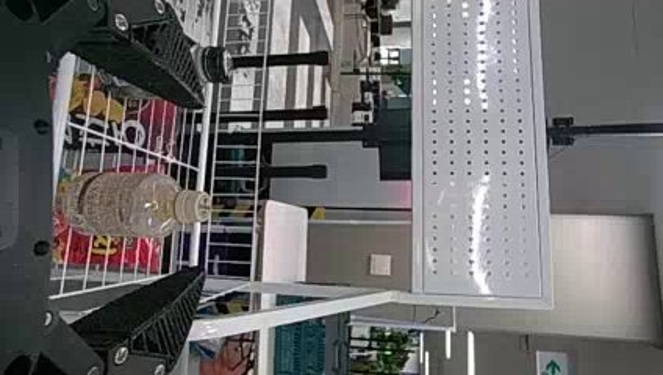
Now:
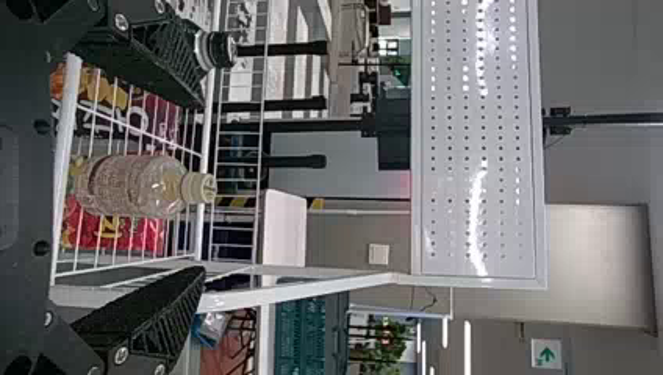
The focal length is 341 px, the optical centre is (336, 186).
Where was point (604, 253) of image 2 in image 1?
[609, 265]
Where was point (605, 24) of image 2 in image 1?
[606, 34]
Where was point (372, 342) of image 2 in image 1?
[374, 354]
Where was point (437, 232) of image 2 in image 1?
[438, 248]
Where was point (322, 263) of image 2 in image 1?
[323, 278]
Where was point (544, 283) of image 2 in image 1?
[551, 303]
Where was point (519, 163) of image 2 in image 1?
[523, 177]
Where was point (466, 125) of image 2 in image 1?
[469, 139]
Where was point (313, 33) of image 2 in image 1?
[315, 43]
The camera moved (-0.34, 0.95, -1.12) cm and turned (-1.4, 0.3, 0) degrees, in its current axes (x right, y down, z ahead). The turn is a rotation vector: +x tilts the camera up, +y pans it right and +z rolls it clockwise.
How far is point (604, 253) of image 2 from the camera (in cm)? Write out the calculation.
Same point in image 1: (609, 265)
Lens distortion: small
With the camera's turn undone = (609, 265) rotated by (1.4, -0.3, 0) degrees = (605, 256)
Disparity in y = 256 - 253 = 3 px, too small to triangulate
Estimated depth ≈ 192.4 cm
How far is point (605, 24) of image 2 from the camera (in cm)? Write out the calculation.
Same point in image 1: (606, 34)
Lens distortion: small
With the camera's turn undone = (606, 34) rotated by (1.4, -0.3, 0) degrees = (606, 25)
Disparity in x = 606 - 605 = 1 px, too small to triangulate
Estimated depth ≈ 249.3 cm
